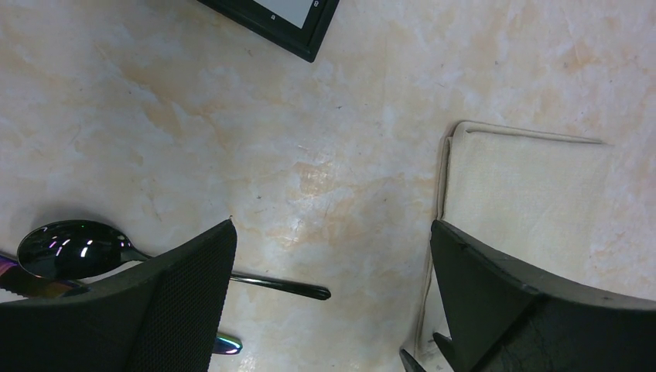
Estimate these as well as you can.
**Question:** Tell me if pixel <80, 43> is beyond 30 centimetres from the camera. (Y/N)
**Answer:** N

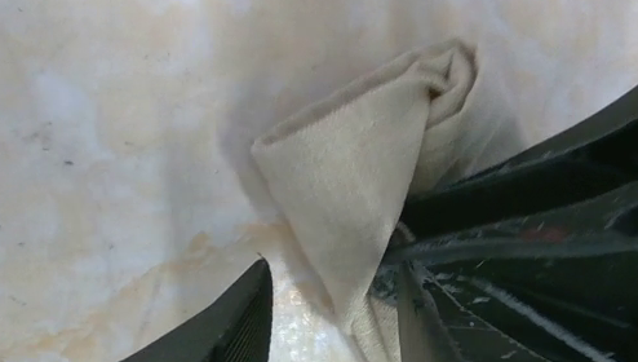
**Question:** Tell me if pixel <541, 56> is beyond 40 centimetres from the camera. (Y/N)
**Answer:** N

